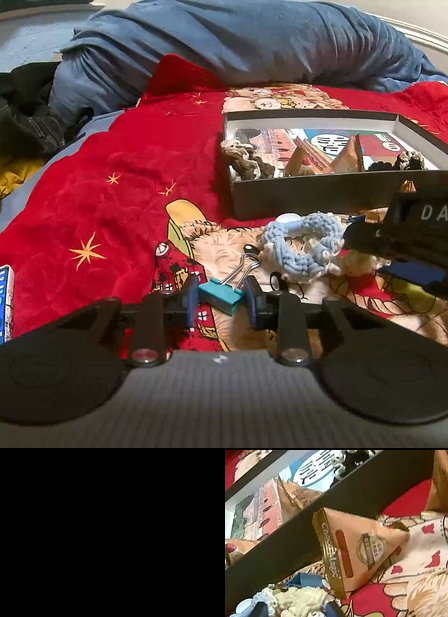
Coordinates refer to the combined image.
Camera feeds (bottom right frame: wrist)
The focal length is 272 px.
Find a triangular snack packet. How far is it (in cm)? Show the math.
Pixel: (357, 550)
Endpoints: (316, 512), (378, 570)
Span in the image = sqrt((378 - 316)^2 + (570 - 512)^2) = 85 px
True span ≈ 5.3 cm
Depth = focal length * true span / span in the image = 272 * 5.3 / 85 = 17.0 cm
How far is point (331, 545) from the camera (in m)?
0.167
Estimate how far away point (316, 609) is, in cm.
14.2
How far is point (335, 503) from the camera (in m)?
0.192
